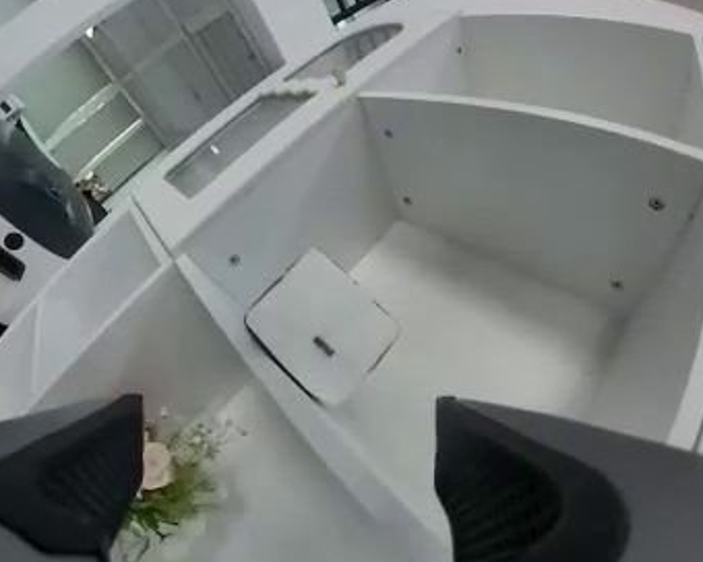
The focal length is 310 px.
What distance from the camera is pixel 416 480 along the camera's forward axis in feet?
1.119

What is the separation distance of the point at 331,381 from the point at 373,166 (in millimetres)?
358

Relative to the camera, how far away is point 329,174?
0.406 m

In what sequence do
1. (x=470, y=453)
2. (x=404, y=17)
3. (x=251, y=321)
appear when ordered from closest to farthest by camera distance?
(x=470, y=453) < (x=251, y=321) < (x=404, y=17)

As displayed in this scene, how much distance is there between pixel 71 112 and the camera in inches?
136.69

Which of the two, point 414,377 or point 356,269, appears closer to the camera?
point 414,377

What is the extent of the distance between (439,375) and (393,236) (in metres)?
0.251

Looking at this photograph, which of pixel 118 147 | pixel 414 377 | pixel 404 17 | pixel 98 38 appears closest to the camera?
pixel 414 377

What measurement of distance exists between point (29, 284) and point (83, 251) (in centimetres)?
48.3

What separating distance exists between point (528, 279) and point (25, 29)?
5.983ft

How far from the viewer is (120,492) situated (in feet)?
0.201

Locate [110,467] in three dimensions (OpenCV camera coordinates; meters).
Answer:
(-0.057, 0.049, 0.058)

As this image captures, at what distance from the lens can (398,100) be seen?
1.136 ft

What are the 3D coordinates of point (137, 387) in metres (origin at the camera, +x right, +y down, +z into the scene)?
(-0.265, 0.144, 0.330)

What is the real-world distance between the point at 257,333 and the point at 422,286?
33.3 cm

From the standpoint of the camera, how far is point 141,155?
4.837 metres

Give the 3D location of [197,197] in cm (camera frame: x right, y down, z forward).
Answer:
(-18.5, -10.2, 33.8)

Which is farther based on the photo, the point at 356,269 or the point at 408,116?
the point at 356,269

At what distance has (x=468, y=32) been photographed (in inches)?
18.76

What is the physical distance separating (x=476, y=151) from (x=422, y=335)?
245mm

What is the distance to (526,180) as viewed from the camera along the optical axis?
0.320m

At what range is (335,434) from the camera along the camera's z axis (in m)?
0.162

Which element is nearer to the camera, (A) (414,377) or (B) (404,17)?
(A) (414,377)
